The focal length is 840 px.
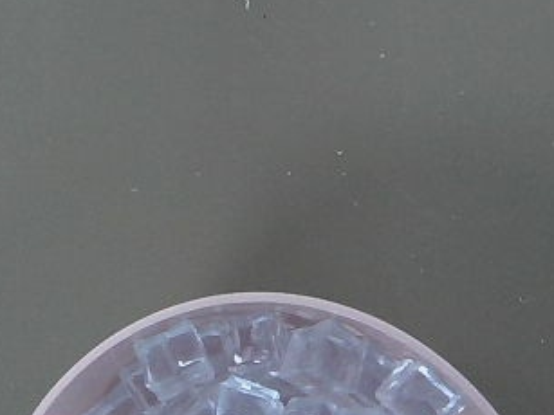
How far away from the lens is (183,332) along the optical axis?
0.314m

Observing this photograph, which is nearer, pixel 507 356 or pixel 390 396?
pixel 390 396

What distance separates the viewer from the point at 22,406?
15.80 inches

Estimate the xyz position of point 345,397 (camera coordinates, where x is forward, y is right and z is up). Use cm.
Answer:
(32.8, 2.6, -7.2)

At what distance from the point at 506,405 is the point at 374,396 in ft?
0.286

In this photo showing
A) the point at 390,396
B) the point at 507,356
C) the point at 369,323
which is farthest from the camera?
the point at 507,356

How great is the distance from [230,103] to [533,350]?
0.575ft

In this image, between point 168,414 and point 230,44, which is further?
point 230,44

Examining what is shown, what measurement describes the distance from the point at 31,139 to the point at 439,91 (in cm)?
19.6

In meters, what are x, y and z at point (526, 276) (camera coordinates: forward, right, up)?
(0.384, 0.110, -0.030)

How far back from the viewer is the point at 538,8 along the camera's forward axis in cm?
38.6

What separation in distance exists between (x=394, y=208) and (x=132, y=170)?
4.89 inches

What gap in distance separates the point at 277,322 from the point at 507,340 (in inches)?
4.63

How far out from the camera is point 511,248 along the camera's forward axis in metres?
0.385

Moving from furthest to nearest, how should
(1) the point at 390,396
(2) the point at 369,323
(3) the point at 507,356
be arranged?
(3) the point at 507,356, (1) the point at 390,396, (2) the point at 369,323

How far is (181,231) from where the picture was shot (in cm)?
39.7

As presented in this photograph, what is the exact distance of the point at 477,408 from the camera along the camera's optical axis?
0.962ft

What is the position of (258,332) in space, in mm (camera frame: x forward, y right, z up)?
(328, -7, -48)

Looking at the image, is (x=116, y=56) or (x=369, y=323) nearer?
(x=369, y=323)

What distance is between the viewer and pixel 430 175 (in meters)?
0.389

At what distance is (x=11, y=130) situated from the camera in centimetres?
40.5

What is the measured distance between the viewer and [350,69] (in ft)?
1.288

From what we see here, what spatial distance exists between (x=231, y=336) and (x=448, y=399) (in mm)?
82
